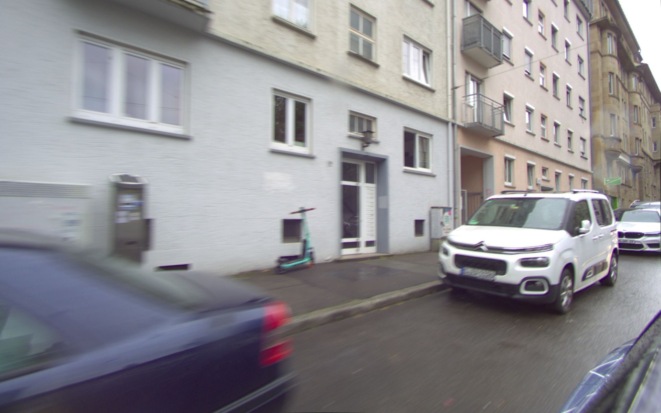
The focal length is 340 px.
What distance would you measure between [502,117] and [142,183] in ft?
46.6

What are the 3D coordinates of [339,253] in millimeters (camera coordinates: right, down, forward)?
(333, 1175, 8188)

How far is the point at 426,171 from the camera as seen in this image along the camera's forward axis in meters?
10.8

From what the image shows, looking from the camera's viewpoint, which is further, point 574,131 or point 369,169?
point 574,131

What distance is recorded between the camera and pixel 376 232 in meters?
9.58

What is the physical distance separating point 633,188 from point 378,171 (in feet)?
122

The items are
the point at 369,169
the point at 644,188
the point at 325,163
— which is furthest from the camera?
the point at 644,188

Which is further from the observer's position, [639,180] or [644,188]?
[644,188]

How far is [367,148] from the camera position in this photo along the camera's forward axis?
9047 mm

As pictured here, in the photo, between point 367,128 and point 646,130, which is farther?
point 646,130

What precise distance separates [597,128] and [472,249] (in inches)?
1163

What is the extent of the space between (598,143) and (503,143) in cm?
1853

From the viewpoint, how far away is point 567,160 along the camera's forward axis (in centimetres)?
1997

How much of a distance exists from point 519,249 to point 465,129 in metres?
8.70

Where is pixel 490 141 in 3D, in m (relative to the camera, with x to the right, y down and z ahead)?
(6.66, -2.36, 13.80)

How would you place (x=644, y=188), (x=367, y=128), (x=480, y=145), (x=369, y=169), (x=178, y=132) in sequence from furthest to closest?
(x=644, y=188)
(x=480, y=145)
(x=369, y=169)
(x=367, y=128)
(x=178, y=132)

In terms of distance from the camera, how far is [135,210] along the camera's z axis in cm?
506

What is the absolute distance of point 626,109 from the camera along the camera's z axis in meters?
33.1

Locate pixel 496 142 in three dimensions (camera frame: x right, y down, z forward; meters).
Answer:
(7.07, -2.40, 14.17)

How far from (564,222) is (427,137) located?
6688mm

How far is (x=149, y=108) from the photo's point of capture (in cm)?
574

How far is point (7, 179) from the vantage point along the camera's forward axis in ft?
14.0

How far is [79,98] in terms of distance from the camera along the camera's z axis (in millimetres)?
5434
